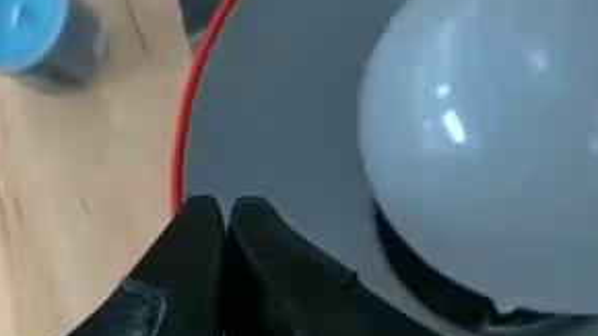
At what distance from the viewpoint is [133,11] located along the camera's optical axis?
0.282 meters

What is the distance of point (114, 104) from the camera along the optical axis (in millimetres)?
275

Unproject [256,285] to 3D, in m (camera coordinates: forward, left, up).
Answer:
(0.079, 0.005, -0.013)

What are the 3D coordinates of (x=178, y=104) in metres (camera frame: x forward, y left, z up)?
(0.268, 0.049, 0.026)

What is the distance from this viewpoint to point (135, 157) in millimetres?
269

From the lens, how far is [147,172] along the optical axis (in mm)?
266

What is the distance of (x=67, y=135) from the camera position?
10.95 inches

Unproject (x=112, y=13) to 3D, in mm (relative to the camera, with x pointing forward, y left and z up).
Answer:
(284, 83, 69)

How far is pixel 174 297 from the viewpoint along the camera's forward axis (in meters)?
0.070

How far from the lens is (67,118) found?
28.0cm

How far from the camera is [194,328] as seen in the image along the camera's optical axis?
6.4 centimetres

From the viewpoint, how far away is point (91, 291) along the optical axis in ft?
0.859
